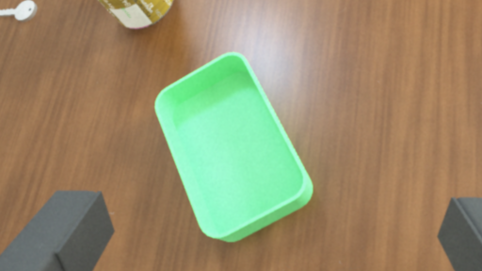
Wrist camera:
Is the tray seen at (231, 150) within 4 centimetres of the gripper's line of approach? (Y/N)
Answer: N
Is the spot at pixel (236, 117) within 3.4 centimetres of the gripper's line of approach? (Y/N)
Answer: N
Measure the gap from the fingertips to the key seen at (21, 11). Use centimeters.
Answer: about 44.9 centimetres
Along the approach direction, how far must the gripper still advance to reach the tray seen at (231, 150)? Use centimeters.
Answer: about 16.5 centimetres
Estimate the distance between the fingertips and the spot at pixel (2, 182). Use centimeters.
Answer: about 34.9 centimetres
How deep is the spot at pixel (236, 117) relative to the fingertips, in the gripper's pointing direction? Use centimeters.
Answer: about 18.7 centimetres
